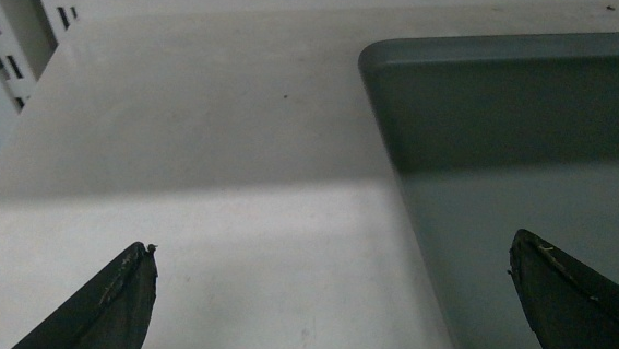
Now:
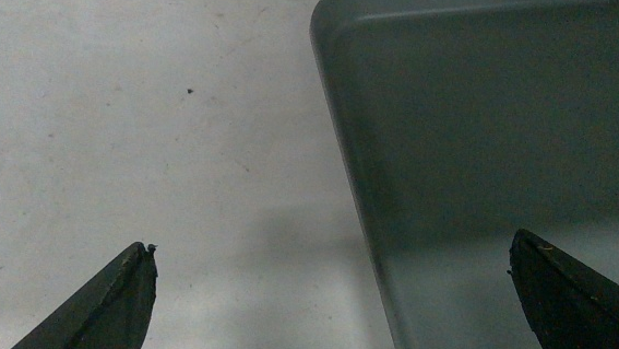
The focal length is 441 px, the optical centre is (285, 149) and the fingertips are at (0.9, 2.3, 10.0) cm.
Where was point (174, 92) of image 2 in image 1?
[276, 96]
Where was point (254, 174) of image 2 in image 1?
[325, 137]
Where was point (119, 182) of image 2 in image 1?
[248, 136]
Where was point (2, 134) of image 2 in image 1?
[181, 111]
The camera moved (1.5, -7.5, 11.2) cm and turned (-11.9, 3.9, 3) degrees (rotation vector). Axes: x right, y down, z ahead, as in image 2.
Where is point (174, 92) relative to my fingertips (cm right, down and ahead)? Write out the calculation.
In image 1: (276, 96)
Lens distortion: small
With the camera's turn undone = (276, 96) rotated by (11.9, -3.9, -3) degrees = (239, 0)
Shift in y = 0 - 92 = -92 px
Pixels from centre = 0 - 149 = -149 px
Depth = (focal length * move down - pixels from centre * move ahead) / shift = (441 * (-7.5) - (-149) * 11.2) / (-92) = (-3307.5 - (-1668.8)) / (-92) = -1638.7 / (-92) = 17.8 cm
Right of the camera = (x - centre x) * depth / focal length = (174 - 285) * 17.8 / 441 = -4.5 cm
Down from the camera = (y - centre y) * depth / focal length = (92 - 149) * 17.8 / 441 = -2.3 cm
Offset = (right, down, depth) - fingertips = (-4.5, -2.3, 17.8) - (0.9, 2.3, 10.0) = (-5.4, -4.6, 7.8) cm
Between the fingers? no
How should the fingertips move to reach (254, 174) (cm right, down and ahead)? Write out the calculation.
In image 1: (325, 137)
Lens distortion: small
With the camera's turn undone = (325, 137) rotated by (11.9, -3.9, -3) degrees = (292, 42)
Shift in y = 42 - 174 = -132 px
Pixels from centre = 42 - 149 = -107 px
Depth = (focal length * move down - pixels from centre * move ahead) / shift = (441 * (-7.5) - (-107) * 11.2) / (-132) = (-3307.5 - (-1198.4)) / (-132) = -2109.1 / (-132) = 16.0 cm
Right of the camera = (x - centre x) * depth / focal length = (254 - 285) * 16.0 / 441 = -1.1 cm
Down from the camera = (y - centre y) * depth / focal length = (174 - 149) * 16.0 / 441 = 0.9 cm
Offset = (right, down, depth) - fingertips = (-1.1, 0.9, 16.0) - (0.9, 2.3, 10.0) = (-2.0, -1.4, 6.0) cm
Between the fingers? no
